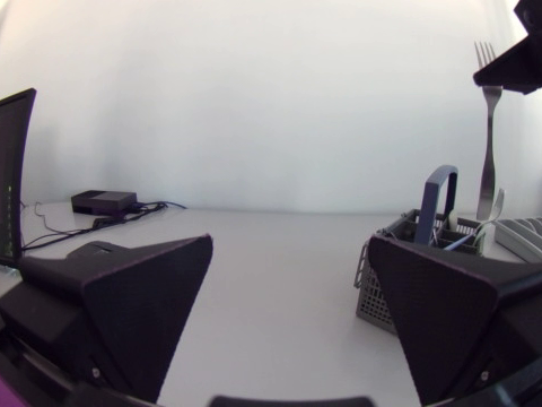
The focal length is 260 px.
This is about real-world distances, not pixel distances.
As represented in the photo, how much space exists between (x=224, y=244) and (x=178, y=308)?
502 mm

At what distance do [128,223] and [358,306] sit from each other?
645mm

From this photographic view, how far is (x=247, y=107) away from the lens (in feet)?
2.441

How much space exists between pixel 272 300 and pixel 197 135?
0.591 meters

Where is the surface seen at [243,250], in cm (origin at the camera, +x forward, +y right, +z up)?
(54.8, -6.0, -10.2)

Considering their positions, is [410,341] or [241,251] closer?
[410,341]

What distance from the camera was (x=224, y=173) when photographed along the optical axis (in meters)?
0.804

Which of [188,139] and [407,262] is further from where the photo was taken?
[188,139]

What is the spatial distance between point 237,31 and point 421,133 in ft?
2.265

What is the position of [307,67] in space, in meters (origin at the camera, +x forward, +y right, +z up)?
(0.695, 0.107, 0.413)

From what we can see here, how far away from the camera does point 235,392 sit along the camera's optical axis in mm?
213

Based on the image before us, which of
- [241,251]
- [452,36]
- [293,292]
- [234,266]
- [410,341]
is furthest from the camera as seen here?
[452,36]

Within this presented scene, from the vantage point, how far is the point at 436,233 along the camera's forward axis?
12.37 inches

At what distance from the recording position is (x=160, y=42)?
700 mm

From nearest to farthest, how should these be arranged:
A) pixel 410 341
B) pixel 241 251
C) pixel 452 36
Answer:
pixel 410 341
pixel 241 251
pixel 452 36

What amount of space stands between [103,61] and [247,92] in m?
0.624

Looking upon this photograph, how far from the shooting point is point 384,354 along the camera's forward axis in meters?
0.252

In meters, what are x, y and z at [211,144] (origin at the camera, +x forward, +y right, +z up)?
(0.783, -0.190, 0.185)

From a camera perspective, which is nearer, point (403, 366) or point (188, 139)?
point (403, 366)

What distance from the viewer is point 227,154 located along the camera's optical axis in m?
0.787

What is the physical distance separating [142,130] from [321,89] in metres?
0.613

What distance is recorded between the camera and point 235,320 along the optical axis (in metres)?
0.332

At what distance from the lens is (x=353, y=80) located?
69.3cm
